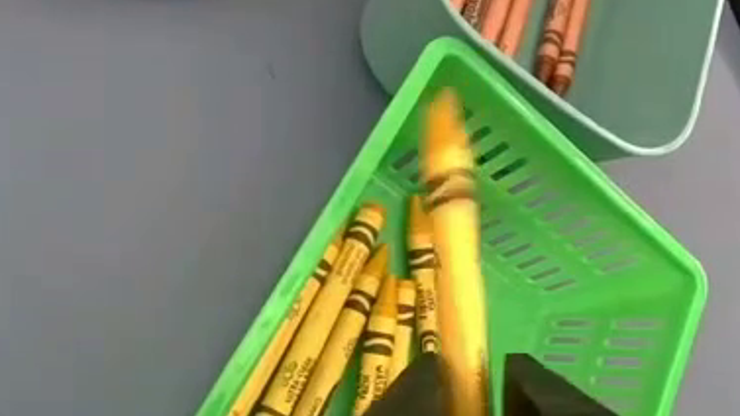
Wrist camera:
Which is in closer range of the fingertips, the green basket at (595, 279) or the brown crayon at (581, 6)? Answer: The green basket
